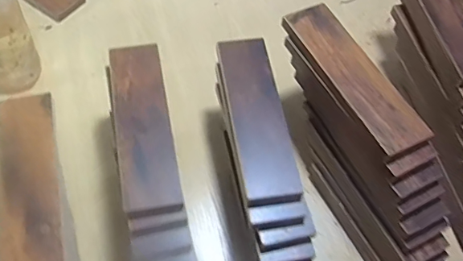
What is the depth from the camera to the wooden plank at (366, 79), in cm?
55.5
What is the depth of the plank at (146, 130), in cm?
53.6
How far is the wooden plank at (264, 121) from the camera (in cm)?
55.4
